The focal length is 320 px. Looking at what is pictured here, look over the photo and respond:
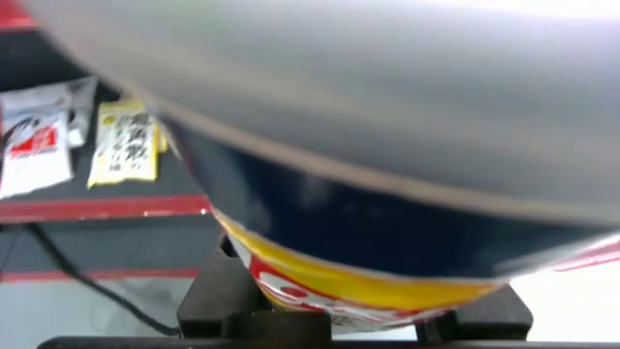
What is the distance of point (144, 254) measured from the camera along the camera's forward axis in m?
0.954

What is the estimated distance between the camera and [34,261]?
0.958m

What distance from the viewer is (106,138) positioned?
2.062 feet

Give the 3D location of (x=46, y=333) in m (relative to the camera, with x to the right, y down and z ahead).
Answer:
(-0.788, 0.476, 0.958)

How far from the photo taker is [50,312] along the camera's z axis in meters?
0.975

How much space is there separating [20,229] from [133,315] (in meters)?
0.460

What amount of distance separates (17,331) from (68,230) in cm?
32.1

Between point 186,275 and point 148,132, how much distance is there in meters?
0.490

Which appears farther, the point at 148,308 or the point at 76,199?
the point at 148,308

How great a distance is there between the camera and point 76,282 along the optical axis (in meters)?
1.004

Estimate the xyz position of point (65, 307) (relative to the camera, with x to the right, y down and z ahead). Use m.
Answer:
(-0.748, 0.410, 0.978)

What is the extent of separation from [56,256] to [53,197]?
0.486m

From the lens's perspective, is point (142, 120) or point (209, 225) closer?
point (142, 120)

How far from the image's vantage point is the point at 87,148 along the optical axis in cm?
64.7

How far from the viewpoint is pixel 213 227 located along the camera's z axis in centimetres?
98.5

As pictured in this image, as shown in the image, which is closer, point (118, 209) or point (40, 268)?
point (118, 209)

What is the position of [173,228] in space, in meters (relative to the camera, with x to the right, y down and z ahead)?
(-0.415, 0.165, 0.985)

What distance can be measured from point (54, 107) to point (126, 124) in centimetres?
15.7

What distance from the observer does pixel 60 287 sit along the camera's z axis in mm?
1001

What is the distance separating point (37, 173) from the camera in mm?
610

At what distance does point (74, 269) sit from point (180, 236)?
0.324m
